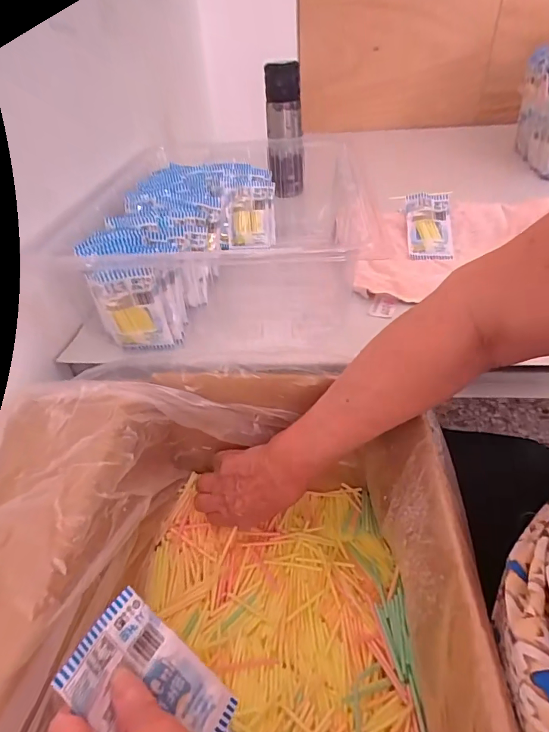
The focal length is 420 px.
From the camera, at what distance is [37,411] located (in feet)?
1.167

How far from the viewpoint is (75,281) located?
17.17 inches

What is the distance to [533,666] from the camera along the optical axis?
205 millimetres

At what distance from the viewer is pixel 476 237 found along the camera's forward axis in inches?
24.27

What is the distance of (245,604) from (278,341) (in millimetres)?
273

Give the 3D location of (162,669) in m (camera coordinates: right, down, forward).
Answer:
(-0.069, 0.188, 0.260)

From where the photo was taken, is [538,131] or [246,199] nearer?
[246,199]

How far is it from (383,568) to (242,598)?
0.147 meters

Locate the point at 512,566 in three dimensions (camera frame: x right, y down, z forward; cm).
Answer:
(14.6, 12.3, 25.7)

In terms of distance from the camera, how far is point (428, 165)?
4.599 ft

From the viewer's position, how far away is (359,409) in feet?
1.139

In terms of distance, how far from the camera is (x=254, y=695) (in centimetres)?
34.9

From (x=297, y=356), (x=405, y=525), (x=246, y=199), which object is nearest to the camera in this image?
(x=405, y=525)

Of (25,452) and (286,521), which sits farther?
(286,521)

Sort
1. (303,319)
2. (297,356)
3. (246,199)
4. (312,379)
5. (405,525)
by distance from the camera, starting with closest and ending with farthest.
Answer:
(405,525) → (312,379) → (297,356) → (303,319) → (246,199)

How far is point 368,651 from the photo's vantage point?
0.376m

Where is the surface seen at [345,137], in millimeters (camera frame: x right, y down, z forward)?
(213, -685, 1257)

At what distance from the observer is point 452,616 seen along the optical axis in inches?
10.29

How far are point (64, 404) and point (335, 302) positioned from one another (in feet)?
1.097

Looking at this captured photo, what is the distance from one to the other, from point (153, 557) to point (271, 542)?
127mm

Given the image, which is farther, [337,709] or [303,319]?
[303,319]

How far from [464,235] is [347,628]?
0.533m

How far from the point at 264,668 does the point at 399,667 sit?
0.387 ft
